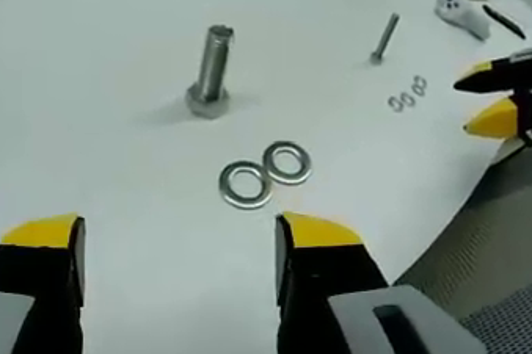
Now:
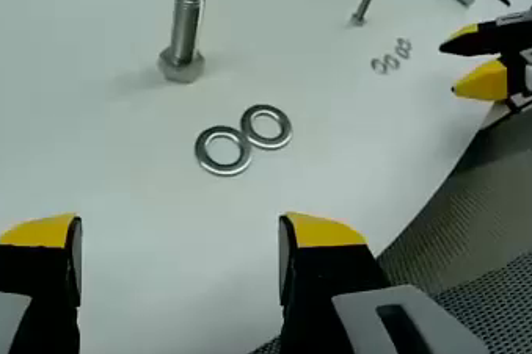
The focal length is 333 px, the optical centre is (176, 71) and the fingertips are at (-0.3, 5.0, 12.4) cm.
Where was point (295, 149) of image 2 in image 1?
[314, 185]
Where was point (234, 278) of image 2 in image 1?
[243, 302]
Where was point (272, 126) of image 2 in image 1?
[292, 162]
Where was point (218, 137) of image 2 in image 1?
[242, 171]
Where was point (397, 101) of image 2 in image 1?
[412, 138]
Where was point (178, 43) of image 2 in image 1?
[205, 79]
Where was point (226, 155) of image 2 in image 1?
[249, 189]
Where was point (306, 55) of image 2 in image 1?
[326, 94]
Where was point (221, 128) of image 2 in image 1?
[244, 163]
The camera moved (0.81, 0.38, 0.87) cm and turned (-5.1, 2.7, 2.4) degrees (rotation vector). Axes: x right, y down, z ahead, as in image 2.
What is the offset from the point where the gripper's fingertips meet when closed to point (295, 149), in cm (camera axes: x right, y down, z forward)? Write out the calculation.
Same point in image 1: (314, 185)
Lens distortion: too large to triangulate
Depth by eye ≈ 20.9 cm
Right of the camera ≈ 8.0 cm
Down from the camera ≈ 5.2 cm
From the fingertips = (right, down, depth) − fingertips = (8.0, 5.2, 20.9) − (-0.3, 5.0, 12.4) = (8.3, 0.2, 8.5) cm
Between the fingers? no
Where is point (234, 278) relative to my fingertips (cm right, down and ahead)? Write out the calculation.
Same point in image 1: (243, 302)
Lens distortion: too large to triangulate
Depth by eye ≈ 14.8 cm
Right of the camera ≈ 3.0 cm
Down from the camera ≈ 10.8 cm
From the fingertips = (right, down, depth) − fingertips = (3.0, 10.8, 14.8) − (-0.3, 5.0, 12.4) = (3.3, 5.8, 2.4) cm
Between the fingers? no
